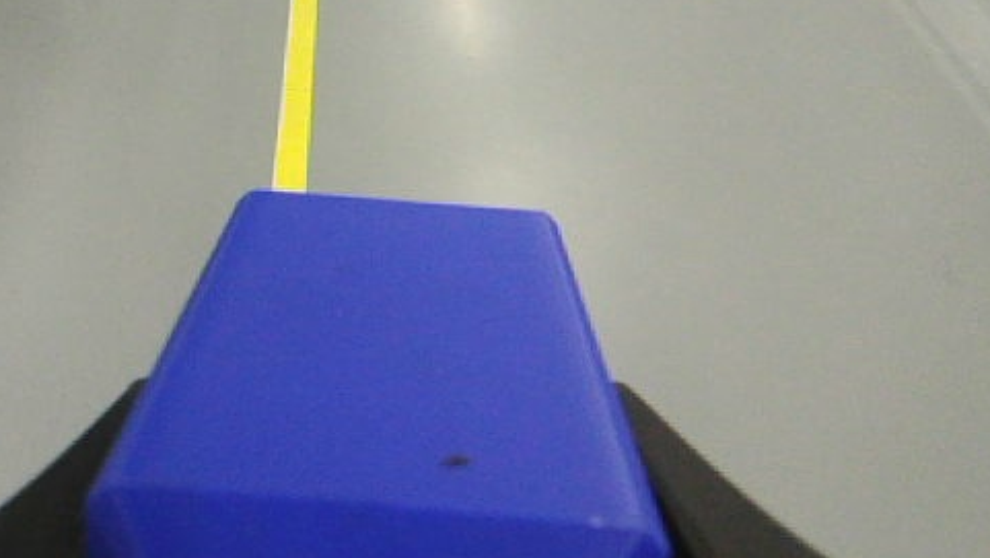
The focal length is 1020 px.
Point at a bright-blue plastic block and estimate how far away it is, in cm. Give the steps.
Pixel: (373, 513)
Edges: (110, 460), (639, 460)
Size in the image = 639 - 110 = 529 px
Physical size ≈ 4.8 cm
Distance = focal length × physical size / size in the image = 1020 × 4.8 / 529 = 9.3 cm
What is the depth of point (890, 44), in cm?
214.7
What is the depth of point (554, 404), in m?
0.10
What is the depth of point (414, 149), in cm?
178.3
